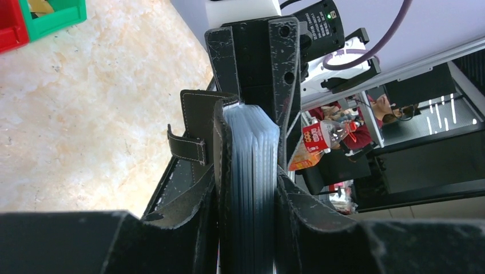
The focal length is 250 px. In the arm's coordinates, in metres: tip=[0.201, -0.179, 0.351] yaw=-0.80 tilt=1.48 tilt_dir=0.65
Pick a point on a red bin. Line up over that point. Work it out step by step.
Red bin: pixel (14, 36)
Spot straight below the gripper: (40, 233)
Gap right in the picture ≈ -0.131 m
Gap up in the picture ≈ 0.229 m
Picture right, in the arm's axes = (cos(yaw), sin(yaw)) = (cos(-0.80), sin(-0.80)) = (0.697, -0.717)
Picture up, in the arm's axes = (-sin(yaw), cos(yaw)) = (0.717, 0.697)
Move = gap right × picture right + gap up × picture up = -0.131 × (0.697, -0.717) + 0.229 × (0.717, 0.697) = (0.073, 0.254) m
Target = tip + move = (0.201, -0.179) + (0.073, 0.254) = (0.274, 0.075) m
Length of the move = √(0.073² + 0.254²) = 0.264 m
Lined up before moving (within 0.02 m)? 0.264 ≥ 0.02, so no
